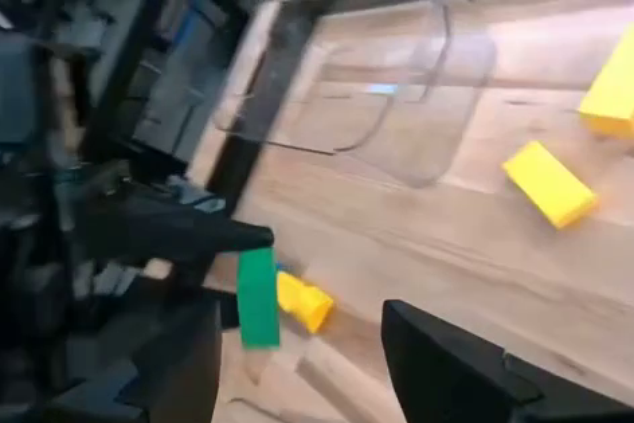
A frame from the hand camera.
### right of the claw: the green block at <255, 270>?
No

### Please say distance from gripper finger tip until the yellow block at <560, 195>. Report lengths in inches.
I'd put it at 10.5 inches.

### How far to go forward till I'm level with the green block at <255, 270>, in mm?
I'd say 69 millimetres.

